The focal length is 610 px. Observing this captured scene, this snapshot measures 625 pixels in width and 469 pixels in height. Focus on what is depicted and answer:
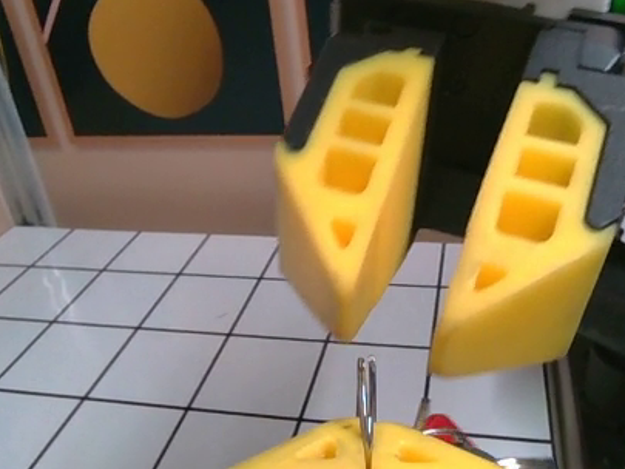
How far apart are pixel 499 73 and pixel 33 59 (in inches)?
31.90

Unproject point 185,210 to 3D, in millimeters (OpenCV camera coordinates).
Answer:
(-176, -34, 869)

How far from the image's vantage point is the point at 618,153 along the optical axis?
11.6 cm

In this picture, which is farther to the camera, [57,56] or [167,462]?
[57,56]

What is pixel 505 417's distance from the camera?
47.9 cm

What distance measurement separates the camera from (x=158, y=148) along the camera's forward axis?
839 mm

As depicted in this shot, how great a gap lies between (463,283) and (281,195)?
0.042m

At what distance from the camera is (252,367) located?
0.566 m

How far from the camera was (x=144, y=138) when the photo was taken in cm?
83.7

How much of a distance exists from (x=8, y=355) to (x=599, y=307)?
1.797 feet

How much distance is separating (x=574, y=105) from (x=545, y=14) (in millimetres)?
36

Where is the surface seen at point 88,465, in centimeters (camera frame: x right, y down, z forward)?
(-17.4, 18.1, 48.9)

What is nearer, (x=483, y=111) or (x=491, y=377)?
(x=483, y=111)

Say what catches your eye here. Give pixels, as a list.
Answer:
- keyring [366,411]

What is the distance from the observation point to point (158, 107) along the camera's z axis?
810mm

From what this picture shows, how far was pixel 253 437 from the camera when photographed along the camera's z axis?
493 millimetres

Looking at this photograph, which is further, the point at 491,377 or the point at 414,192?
the point at 491,377

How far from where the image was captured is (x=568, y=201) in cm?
11.2
